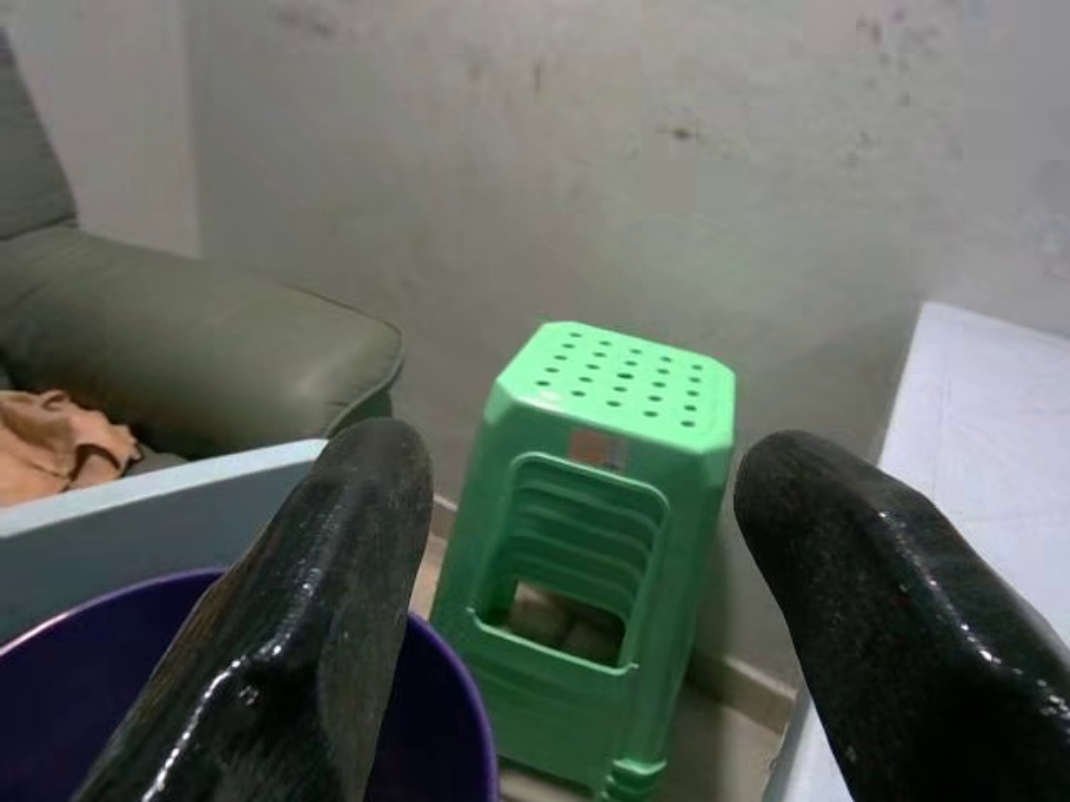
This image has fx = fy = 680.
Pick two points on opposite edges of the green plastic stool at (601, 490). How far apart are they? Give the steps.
Real size ≈ 57.9 cm
Edge pixels: (528, 765), (643, 339)
Size in the image = √((643 − 528)² + (765 − 339)²) = 441 px
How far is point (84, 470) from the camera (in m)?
0.695
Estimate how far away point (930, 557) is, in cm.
6.6
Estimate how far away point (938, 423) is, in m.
0.432
